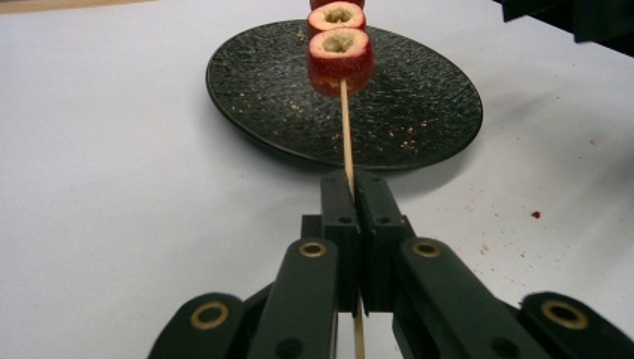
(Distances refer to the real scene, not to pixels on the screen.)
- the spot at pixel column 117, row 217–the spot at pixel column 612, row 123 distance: 39.5 centimeters
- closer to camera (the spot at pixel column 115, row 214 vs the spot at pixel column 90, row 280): the spot at pixel column 90, row 280
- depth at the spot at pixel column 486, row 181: 21.9 centimeters
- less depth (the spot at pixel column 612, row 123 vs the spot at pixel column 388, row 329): the spot at pixel column 388, row 329
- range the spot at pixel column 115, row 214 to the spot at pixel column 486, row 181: 22.6 centimeters
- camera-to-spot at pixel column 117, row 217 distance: 16.8 centimeters
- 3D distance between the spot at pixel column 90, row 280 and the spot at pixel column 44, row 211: 5.3 centimeters
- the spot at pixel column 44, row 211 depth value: 16.5 centimeters
